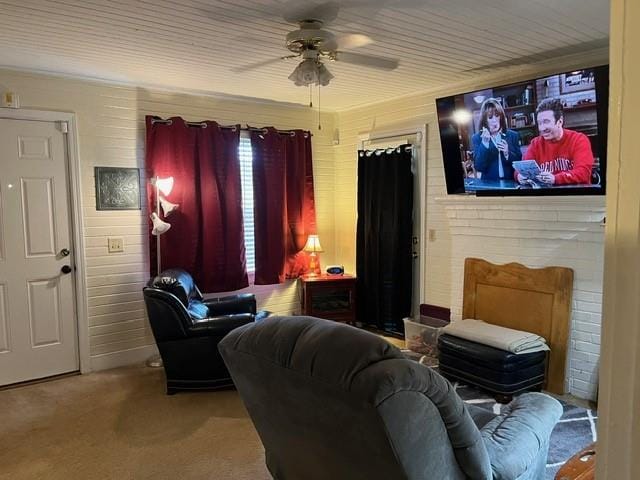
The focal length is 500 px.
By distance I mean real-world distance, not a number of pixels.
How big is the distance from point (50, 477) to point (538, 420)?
2396mm

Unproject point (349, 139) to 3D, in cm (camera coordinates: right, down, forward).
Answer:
(32, -108, 539)

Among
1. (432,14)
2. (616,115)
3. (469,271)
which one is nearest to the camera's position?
(616,115)

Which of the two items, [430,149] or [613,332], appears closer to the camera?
[613,332]

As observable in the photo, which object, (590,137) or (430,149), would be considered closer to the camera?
(590,137)

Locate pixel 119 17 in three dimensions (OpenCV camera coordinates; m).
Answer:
(-1.05, -1.16, 2.62)

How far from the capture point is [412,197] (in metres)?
4.72

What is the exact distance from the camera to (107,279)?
420 centimetres

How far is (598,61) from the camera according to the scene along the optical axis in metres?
3.42

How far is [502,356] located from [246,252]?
261cm

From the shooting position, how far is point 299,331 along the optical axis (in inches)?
63.3

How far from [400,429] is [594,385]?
2653 millimetres

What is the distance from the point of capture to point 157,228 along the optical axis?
4.25m

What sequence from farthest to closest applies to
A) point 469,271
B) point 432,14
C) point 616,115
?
point 469,271 → point 432,14 → point 616,115

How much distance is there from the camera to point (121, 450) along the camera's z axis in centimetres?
287

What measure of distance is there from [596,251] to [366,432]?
8.64 feet

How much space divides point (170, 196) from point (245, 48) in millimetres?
1681

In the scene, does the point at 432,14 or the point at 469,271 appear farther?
the point at 469,271

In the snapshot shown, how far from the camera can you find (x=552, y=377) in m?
3.57

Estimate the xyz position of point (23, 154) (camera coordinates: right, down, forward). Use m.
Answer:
(-2.23, -0.64, 3.77)

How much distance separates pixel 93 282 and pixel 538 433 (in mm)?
3539

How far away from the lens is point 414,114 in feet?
15.3

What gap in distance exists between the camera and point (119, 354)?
4.30m
